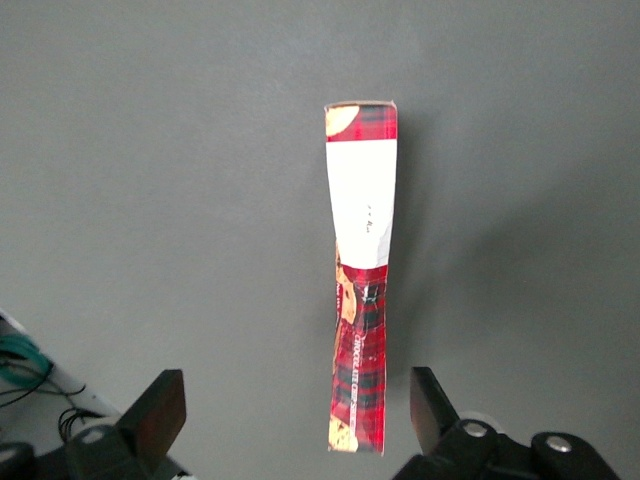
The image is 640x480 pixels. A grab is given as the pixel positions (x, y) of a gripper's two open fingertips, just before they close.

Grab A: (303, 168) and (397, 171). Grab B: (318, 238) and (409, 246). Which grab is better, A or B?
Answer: B

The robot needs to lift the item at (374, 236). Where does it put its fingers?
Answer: [[323, 286], [401, 290]]

